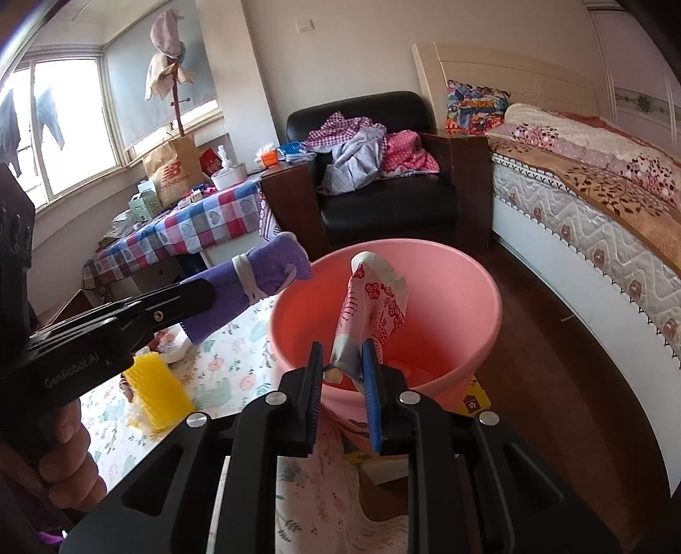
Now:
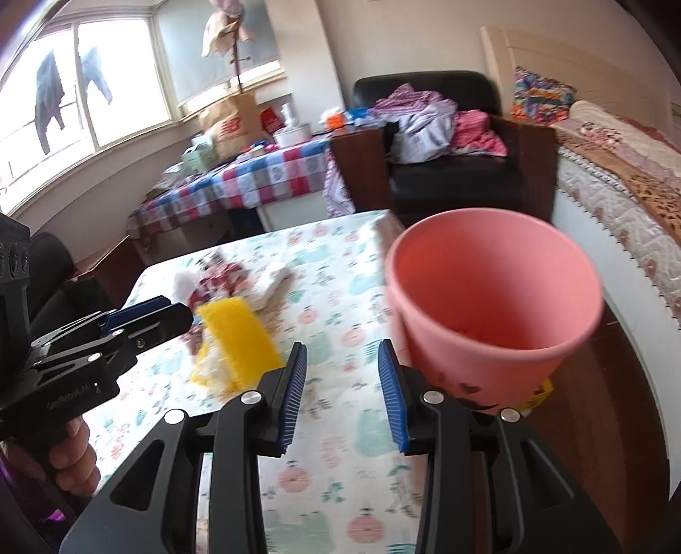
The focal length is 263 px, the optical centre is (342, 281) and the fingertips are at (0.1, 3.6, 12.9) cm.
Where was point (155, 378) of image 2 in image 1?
[105, 424]
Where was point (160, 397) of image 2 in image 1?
[109, 439]
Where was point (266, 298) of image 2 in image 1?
[184, 349]
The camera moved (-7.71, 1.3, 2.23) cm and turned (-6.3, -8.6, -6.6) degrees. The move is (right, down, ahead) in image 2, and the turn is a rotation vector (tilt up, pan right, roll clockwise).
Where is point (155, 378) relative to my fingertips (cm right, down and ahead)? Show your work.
In image 1: (105, 424)
Lens distortion: too large to triangulate
Depth by eye ≈ 24.3 cm
Right of the camera ≈ -22.7 cm
Down from the camera ≈ 11.9 cm
Offset = (right, down, depth) - fingertips = (-22.7, 11.9, 24.3) - (0.1, 3.6, 12.9) = (-22.8, 8.3, 11.4) cm
Between the fingers? no
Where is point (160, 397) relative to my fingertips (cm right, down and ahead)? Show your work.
In image 1: (109, 439)
Lens distortion: too large to triangulate
Depth by eye ≈ 22.0 cm
Right of the camera ≈ -20.4 cm
Down from the camera ≈ 13.0 cm
Offset = (right, down, depth) - fingertips = (-20.4, 13.0, 22.0) - (0.1, 3.6, 12.9) = (-20.5, 9.4, 9.1) cm
Between the fingers? no
